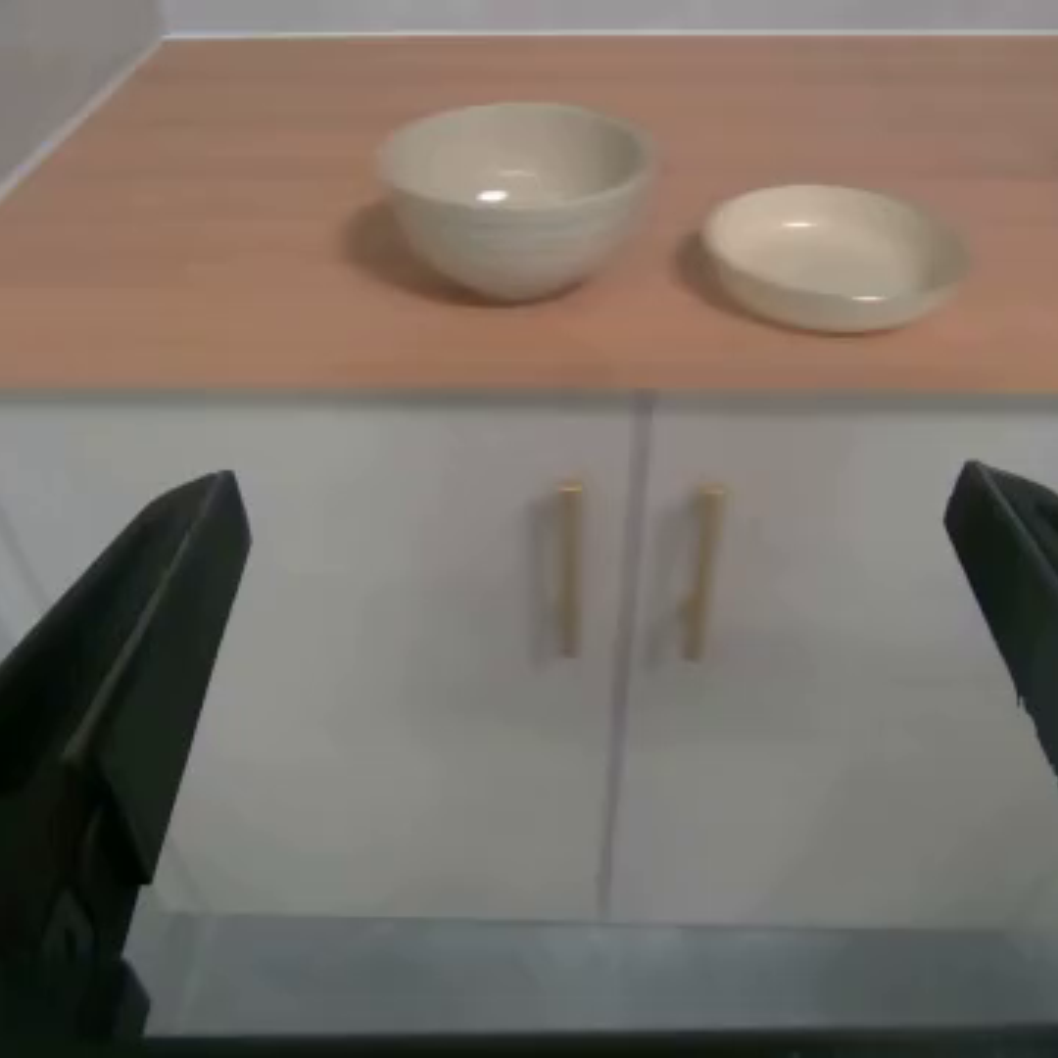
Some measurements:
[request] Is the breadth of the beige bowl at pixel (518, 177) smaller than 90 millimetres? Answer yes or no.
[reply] no
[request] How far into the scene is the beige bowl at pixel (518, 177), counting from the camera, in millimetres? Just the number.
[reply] 559
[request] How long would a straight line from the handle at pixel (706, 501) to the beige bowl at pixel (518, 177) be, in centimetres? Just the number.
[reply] 21.9
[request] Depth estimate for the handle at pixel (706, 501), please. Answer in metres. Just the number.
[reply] 0.549
